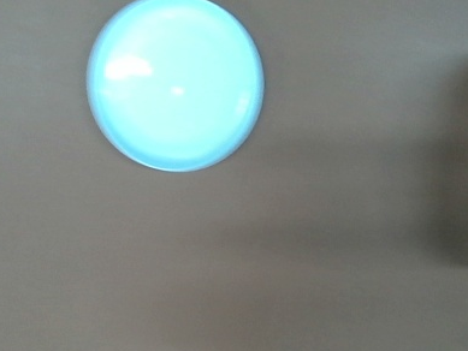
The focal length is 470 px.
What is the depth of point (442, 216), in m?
0.574
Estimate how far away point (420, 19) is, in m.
0.511
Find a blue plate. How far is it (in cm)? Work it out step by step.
Location: (173, 79)
Edge pixels: (87, 82), (264, 82)
Size in the image = 264 - 87 = 177 px
Physical size: about 19.5 cm
Distance from the camera = focal length * physical size / size in the image = 470 * 19.5 / 177 = 51.8 cm
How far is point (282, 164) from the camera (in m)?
0.554
